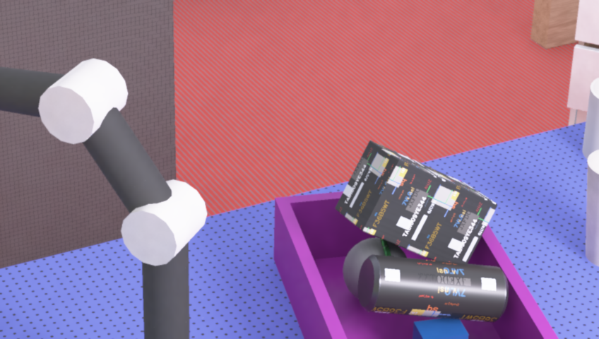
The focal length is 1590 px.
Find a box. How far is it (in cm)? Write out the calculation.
Pixel: (414, 205)
Endpoints: (350, 178), (480, 237)
Apparent size = sqrt((480 - 350)^2 + (237 - 178)^2) = 143 px
Physical size: about 14.1 cm
Depth = focal length * physical size / apparent size = 1590 * 14.1 / 143 = 156.8 cm
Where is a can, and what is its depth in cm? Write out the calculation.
Pixel: (432, 289)
Endpoints: (358, 282), (507, 295)
Apparent size = sqrt((507 - 358)^2 + (295 - 282)^2) = 150 px
Physical size: about 14.0 cm
Depth = focal length * physical size / apparent size = 1590 * 14.0 / 150 = 148.4 cm
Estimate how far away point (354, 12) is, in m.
4.26
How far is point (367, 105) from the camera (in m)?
3.79
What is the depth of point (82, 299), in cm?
159.7
